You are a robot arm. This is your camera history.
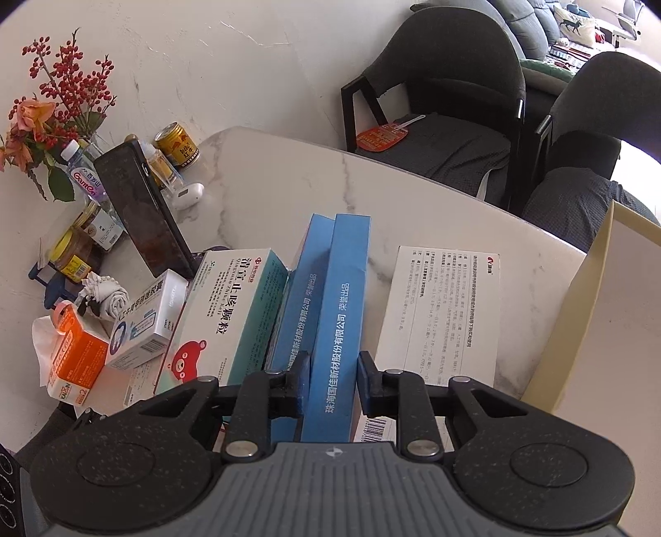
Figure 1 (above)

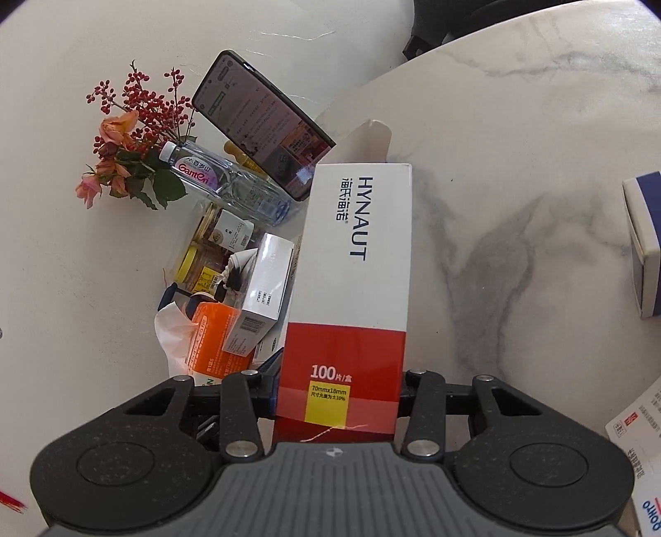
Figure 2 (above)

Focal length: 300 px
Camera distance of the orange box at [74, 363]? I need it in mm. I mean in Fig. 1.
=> 312
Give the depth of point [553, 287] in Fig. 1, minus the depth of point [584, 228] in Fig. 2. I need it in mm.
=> 122
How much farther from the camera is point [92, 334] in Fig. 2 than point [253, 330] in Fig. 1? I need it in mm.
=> 269
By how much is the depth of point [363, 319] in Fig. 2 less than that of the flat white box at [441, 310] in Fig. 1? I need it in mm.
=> 139
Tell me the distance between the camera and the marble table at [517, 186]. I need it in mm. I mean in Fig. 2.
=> 162
